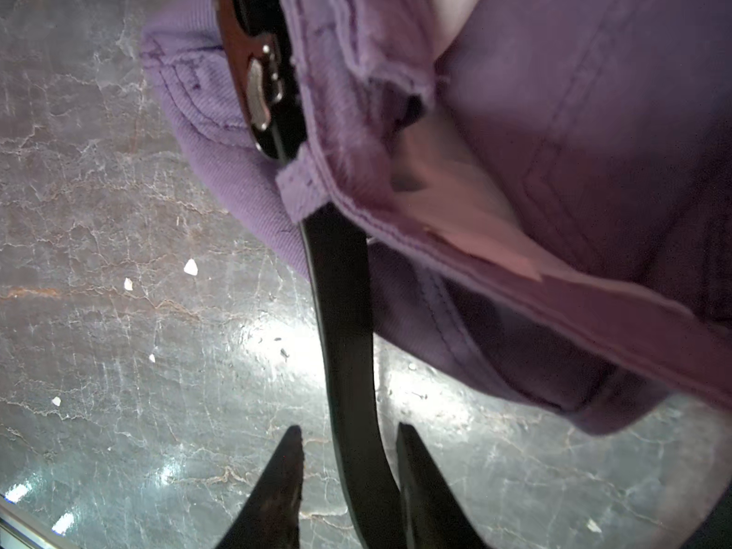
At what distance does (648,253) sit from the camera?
0.119 m

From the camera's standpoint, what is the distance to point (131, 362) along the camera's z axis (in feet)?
0.626

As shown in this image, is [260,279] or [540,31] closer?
[540,31]

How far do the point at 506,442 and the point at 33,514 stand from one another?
1.211 feet

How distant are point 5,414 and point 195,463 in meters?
0.186

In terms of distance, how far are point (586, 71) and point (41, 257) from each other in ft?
1.020

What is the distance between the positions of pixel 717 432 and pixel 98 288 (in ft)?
1.015

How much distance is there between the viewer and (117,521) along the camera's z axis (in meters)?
0.217

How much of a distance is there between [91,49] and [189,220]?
105 mm

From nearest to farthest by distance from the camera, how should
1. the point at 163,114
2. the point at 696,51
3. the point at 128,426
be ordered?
the point at 696,51 → the point at 163,114 → the point at 128,426

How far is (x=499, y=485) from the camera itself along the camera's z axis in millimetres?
146

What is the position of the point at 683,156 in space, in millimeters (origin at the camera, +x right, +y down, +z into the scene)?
(106, -37, 111)

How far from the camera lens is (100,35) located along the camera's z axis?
160 millimetres

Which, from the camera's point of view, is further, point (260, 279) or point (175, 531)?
point (175, 531)

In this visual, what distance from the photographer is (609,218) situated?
119mm

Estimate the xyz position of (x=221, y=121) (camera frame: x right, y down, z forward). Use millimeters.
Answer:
(-60, -59, 125)

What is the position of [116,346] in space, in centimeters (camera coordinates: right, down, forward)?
(-16.1, 4.3, 19.2)

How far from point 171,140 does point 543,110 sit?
0.571 ft

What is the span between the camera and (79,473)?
0.721 ft

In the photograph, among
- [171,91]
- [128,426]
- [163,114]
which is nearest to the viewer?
[171,91]

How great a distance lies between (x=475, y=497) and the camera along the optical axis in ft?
0.490

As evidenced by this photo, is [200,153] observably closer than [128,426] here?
Yes

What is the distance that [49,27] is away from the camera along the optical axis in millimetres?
168
